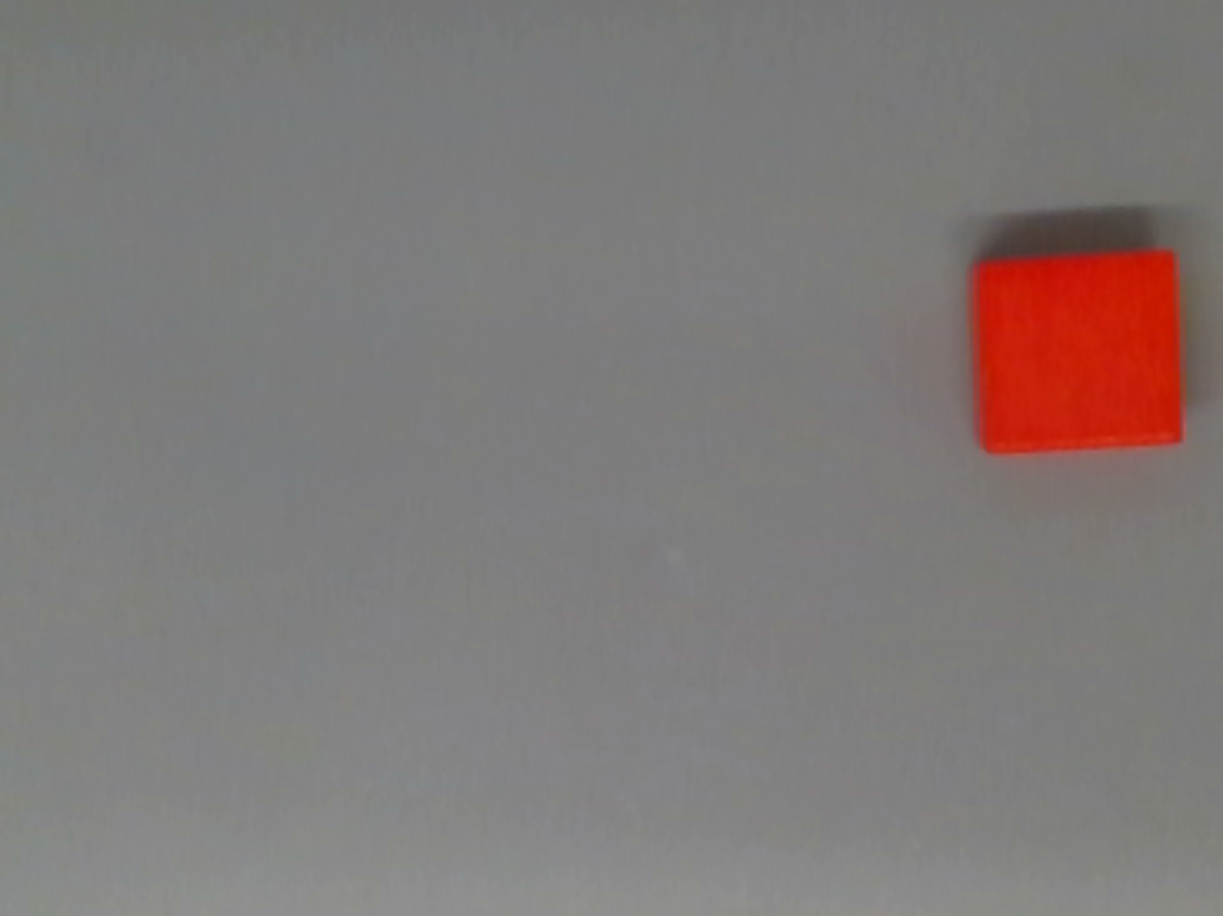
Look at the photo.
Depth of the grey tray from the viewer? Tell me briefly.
48.5 centimeters or so.
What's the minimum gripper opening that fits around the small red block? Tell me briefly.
4.7 centimeters wide.
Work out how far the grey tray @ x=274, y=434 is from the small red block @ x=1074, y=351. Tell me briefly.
Close to 18.8 centimeters.
